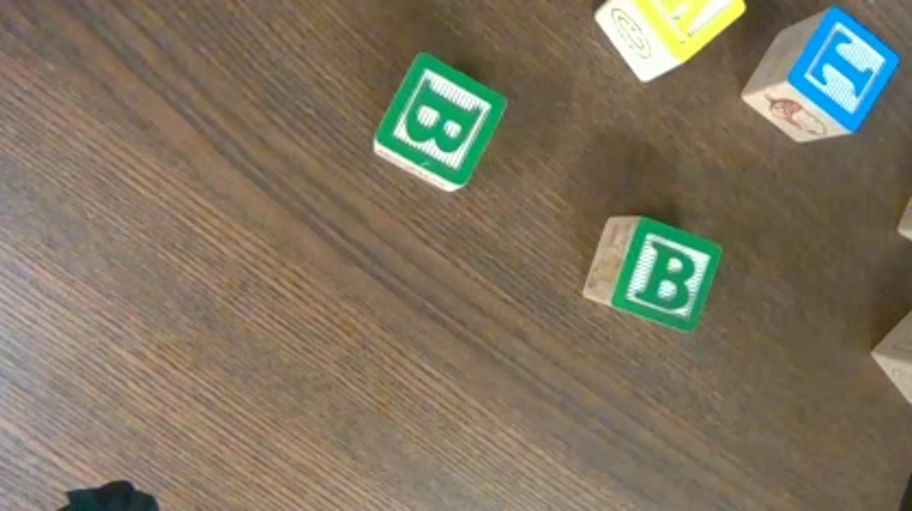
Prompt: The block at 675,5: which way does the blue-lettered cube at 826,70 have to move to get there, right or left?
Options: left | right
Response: left

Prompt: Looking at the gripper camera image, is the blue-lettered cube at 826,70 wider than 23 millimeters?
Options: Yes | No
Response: Yes

